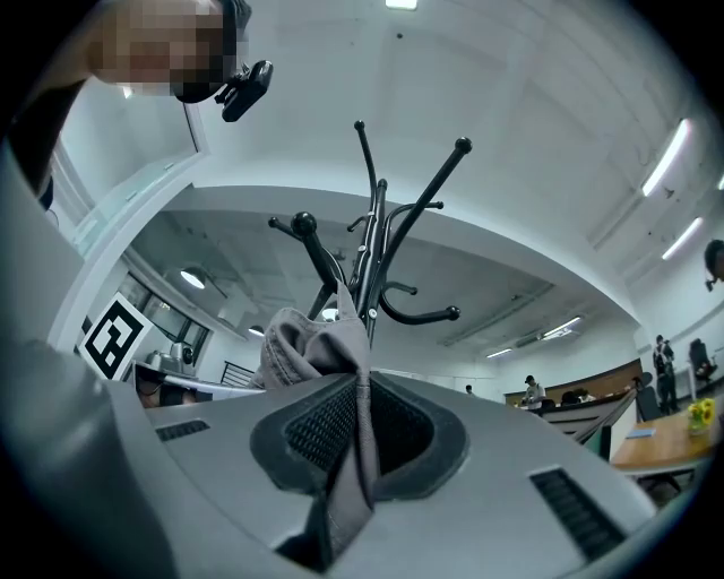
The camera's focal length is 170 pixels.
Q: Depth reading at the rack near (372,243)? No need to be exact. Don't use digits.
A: Ten inches.
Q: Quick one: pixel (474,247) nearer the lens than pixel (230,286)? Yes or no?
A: Yes.
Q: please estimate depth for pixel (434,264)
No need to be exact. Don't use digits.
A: One hundred nineteen inches.
